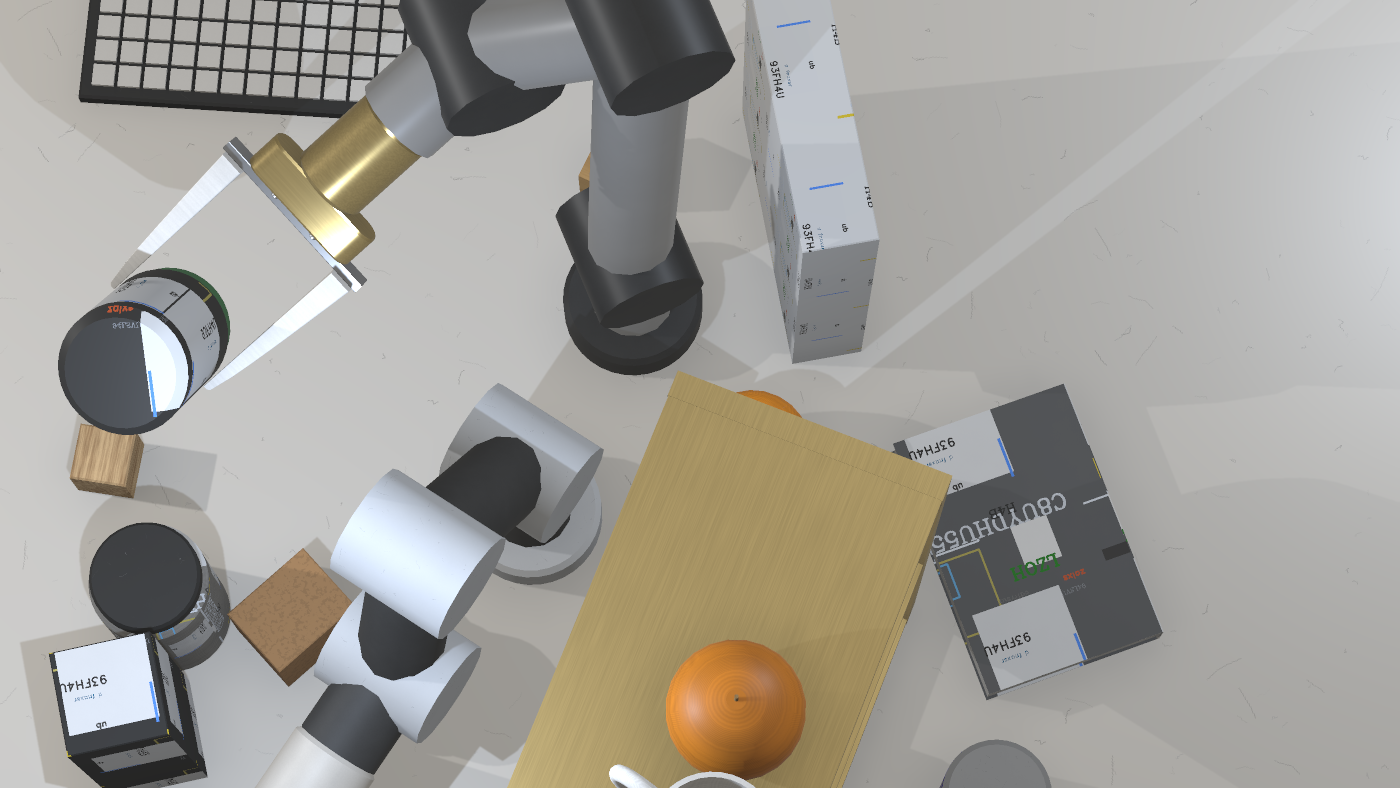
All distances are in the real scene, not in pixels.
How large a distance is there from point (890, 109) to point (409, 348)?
396 millimetres

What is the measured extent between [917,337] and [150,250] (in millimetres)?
632

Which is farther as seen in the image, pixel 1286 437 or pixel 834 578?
pixel 1286 437

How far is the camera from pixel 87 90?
2.659m

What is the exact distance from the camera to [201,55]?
2.663 metres

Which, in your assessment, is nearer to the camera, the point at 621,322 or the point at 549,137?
the point at 621,322

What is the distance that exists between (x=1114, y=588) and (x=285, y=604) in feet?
1.909

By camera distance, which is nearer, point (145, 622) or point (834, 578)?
point (834, 578)

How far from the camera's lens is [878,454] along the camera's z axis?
2.193 metres

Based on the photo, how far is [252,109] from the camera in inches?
104.71

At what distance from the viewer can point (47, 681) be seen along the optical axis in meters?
2.565

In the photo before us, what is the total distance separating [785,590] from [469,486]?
0.254m

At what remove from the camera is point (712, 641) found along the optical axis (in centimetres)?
216.5

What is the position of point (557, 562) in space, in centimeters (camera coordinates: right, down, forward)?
(-10.0, 11.9, 255.0)

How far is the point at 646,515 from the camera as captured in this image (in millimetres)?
2184

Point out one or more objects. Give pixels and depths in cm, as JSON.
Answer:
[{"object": "book", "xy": [1031, 544], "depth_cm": 256.2}, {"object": "jar", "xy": [144, 350], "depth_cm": 219.7}]

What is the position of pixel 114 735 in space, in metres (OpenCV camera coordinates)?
(-0.382, 0.223, 2.361)

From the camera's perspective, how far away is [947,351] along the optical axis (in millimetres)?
2624
